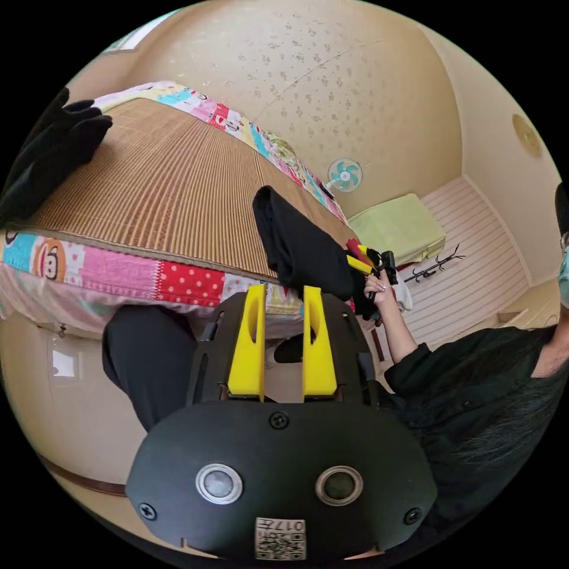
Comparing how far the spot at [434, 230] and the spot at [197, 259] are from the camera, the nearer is the spot at [197, 259].
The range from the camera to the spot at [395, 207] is 86.0in.
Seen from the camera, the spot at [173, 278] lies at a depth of 9.2in.
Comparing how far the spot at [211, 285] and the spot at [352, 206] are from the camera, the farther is the spot at [352, 206].
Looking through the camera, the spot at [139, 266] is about 7.6in away.
